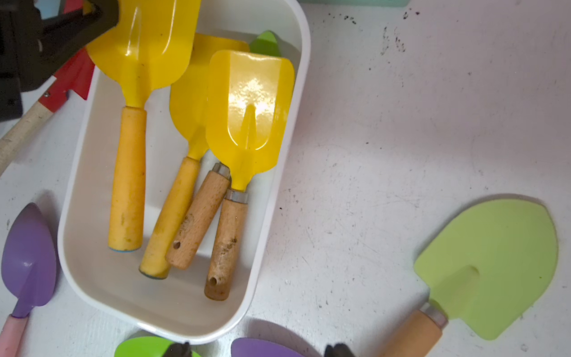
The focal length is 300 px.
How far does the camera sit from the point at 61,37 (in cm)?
17.2

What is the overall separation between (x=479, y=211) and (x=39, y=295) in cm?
41.3

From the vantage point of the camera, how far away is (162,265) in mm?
250

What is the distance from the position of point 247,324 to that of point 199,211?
0.104m

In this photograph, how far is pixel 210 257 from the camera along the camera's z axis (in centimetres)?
27.3

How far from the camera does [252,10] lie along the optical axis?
0.251m

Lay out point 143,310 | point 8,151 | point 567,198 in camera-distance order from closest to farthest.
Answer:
point 143,310, point 567,198, point 8,151

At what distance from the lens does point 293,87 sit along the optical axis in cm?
24.2

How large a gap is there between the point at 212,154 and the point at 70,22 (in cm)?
13.7

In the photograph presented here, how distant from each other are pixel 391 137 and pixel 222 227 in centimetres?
15.9

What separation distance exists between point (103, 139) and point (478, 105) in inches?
12.13

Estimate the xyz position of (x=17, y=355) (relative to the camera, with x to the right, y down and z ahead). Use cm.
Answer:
(-28.3, 17.4, 29.1)

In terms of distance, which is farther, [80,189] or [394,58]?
[394,58]

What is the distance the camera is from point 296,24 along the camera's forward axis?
0.227 metres

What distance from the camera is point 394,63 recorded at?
26.6cm

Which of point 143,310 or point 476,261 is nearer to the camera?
point 143,310

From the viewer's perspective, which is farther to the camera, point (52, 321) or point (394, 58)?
point (52, 321)

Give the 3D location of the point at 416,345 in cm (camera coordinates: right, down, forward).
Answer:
(9.6, 11.7, 22.9)

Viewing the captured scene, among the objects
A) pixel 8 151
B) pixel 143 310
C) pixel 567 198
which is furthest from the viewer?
pixel 8 151

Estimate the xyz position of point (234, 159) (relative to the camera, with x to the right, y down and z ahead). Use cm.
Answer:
(-4.5, -1.5, 25.9)

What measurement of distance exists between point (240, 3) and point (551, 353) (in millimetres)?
344

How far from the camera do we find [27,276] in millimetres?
288

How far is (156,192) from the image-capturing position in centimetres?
28.6
